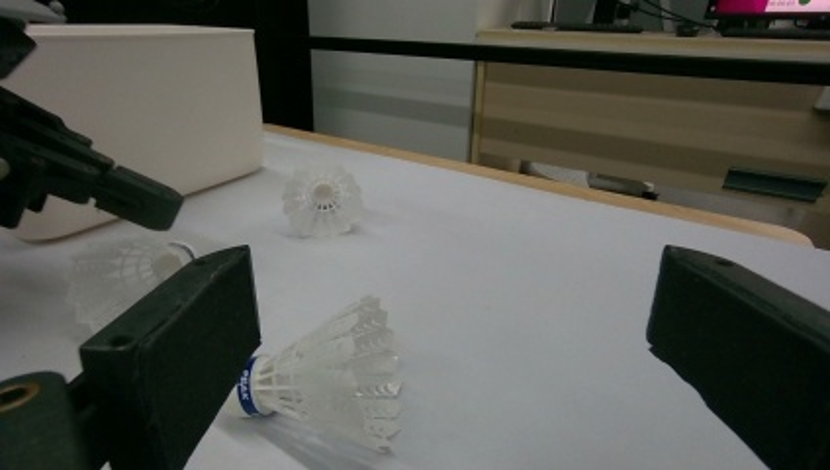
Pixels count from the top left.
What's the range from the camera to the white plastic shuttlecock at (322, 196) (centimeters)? Roughly 34.2 centimeters.
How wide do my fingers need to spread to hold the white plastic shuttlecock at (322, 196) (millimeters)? Roughly 61 millimeters.
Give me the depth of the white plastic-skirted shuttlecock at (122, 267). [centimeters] Roughly 23.7 centimeters.
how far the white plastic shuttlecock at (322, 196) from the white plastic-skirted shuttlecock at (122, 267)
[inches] Roughly 5.8 inches.
